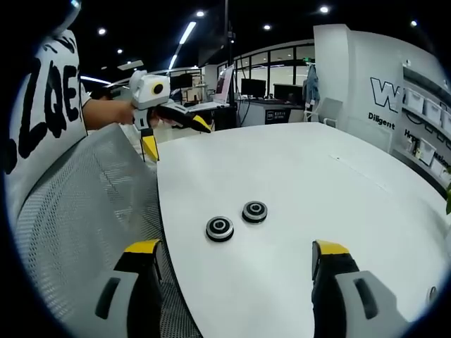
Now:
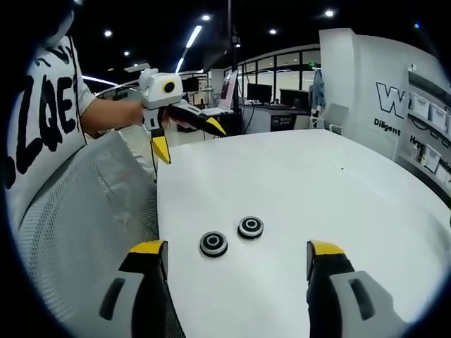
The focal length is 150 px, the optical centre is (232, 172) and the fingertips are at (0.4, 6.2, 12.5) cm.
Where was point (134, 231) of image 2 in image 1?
[136, 225]
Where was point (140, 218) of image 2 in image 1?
[142, 213]
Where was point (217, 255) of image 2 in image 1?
[224, 239]
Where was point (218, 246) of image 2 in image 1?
[224, 230]
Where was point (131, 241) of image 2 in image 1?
[133, 234]
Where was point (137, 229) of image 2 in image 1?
[139, 223]
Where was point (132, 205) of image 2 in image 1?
[133, 198]
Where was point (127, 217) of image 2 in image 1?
[130, 211]
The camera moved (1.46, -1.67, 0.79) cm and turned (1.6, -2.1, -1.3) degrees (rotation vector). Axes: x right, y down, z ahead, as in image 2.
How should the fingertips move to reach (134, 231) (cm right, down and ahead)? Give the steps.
Match in image 1: (136, 225)
Lens distortion: too large to triangulate
Depth by eye: about 21.9 cm
Right of the camera: about -18.3 cm
Down from the camera: about 10.9 cm
From the fingertips = (right, down, depth) - fingertips = (-18.3, 10.9, 21.9) - (0.4, 6.2, 12.5) = (-18.7, 4.7, 9.4) cm
Between the fingers? no
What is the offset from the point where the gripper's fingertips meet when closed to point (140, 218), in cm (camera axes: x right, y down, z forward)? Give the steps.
Match in image 1: (142, 213)
Lens distortion: too large to triangulate
Depth by eye: about 25.3 cm
Right of the camera: about -18.9 cm
Down from the camera: about 9.4 cm
From the fingertips = (right, down, depth) - fingertips = (-18.9, 9.4, 25.3) - (0.4, 6.2, 12.5) = (-19.3, 3.2, 12.8) cm
Between the fingers? no
